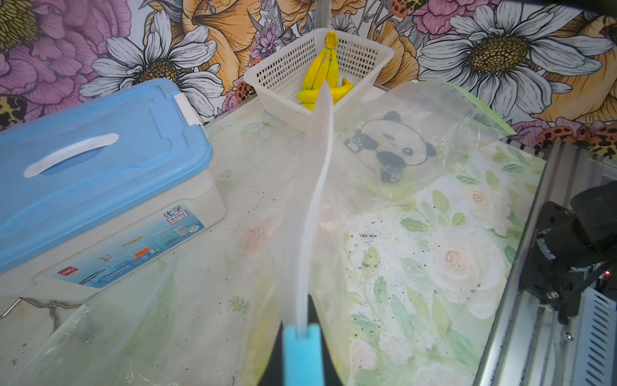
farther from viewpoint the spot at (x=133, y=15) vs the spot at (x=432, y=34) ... spot at (x=432, y=34)
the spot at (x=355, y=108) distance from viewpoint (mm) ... 619
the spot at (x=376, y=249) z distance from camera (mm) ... 396
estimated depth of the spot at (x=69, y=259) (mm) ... 284
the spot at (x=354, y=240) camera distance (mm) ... 407
